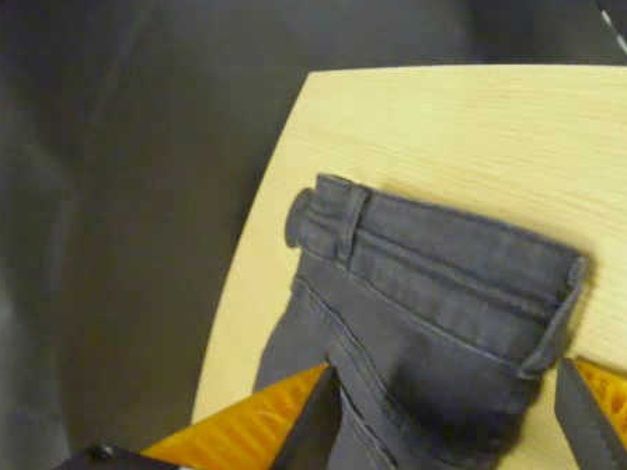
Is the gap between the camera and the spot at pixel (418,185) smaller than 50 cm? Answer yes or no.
yes
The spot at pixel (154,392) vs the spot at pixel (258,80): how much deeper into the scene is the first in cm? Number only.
8.0
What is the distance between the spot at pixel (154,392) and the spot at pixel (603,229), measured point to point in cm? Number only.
60.1
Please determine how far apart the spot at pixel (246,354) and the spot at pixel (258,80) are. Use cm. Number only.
33.4
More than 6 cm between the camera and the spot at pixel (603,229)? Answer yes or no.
yes
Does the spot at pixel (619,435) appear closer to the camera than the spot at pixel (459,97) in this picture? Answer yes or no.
yes
